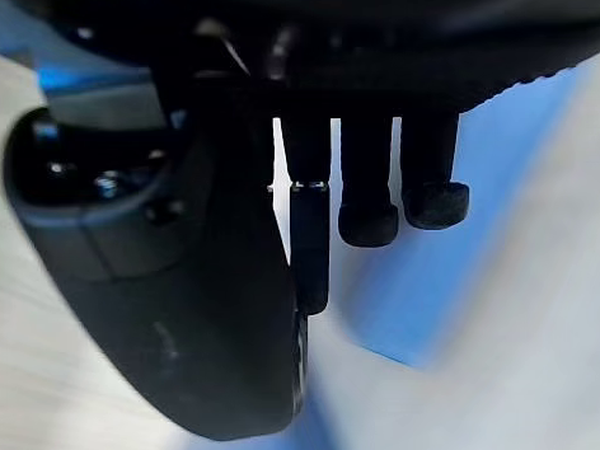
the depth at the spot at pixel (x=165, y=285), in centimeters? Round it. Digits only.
6
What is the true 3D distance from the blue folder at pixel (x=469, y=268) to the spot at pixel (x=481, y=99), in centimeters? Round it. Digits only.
10
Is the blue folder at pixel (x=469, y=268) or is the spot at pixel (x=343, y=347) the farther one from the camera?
spot at pixel (x=343, y=347)
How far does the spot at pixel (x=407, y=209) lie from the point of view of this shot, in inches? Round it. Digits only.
5
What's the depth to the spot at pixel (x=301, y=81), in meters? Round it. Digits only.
0.05
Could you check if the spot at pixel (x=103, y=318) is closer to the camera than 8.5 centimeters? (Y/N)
Y.
